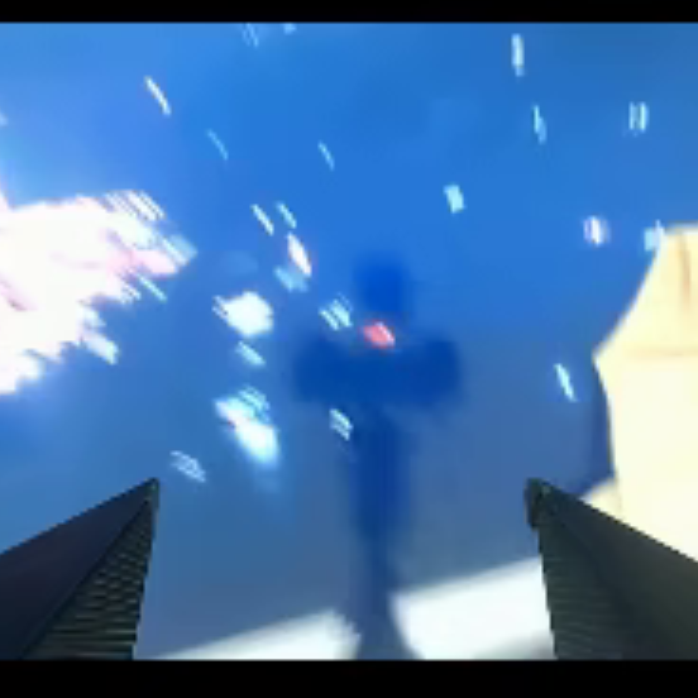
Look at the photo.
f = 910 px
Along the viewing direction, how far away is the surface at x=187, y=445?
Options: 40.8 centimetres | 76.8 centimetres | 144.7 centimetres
40.8 centimetres
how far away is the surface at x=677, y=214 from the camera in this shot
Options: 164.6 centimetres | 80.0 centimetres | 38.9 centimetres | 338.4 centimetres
38.9 centimetres
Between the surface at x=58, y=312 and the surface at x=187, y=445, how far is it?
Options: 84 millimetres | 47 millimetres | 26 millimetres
84 millimetres
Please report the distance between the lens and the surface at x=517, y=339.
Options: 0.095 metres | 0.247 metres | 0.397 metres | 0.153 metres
0.397 metres
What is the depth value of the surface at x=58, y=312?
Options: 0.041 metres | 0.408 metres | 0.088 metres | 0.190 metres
0.408 metres
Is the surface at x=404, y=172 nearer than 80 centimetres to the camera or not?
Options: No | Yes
Yes
